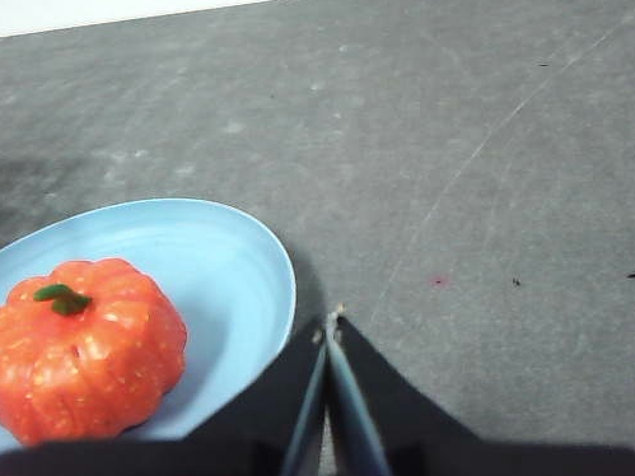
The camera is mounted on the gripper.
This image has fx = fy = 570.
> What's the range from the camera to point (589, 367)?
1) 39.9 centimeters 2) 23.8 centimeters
2)
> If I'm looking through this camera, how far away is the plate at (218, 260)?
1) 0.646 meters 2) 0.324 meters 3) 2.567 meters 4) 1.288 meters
2)
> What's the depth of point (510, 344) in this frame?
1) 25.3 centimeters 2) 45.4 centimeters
1)
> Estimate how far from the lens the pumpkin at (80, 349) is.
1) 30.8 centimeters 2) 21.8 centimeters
2)
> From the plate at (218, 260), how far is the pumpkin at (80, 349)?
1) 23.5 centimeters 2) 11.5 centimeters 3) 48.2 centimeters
2)
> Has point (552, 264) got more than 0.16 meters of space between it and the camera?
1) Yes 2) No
1)
